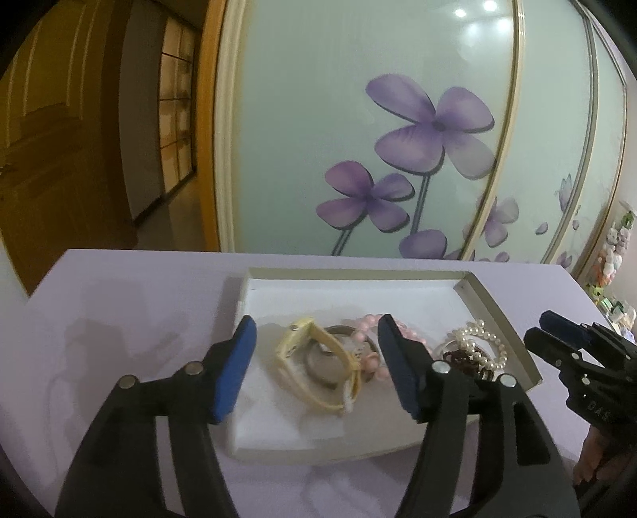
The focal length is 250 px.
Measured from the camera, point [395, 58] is 0.41 m away.
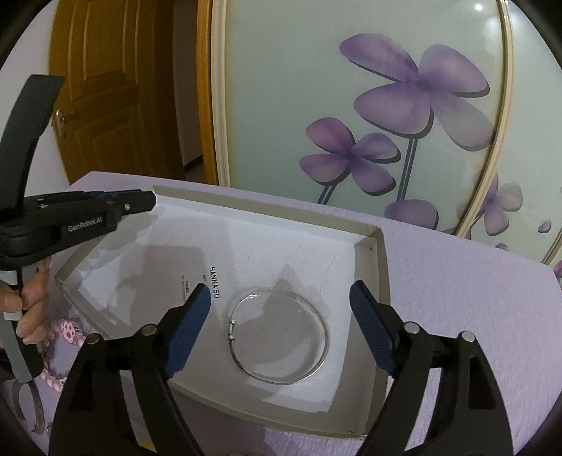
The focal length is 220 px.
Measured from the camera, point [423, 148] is 0.45 m away.
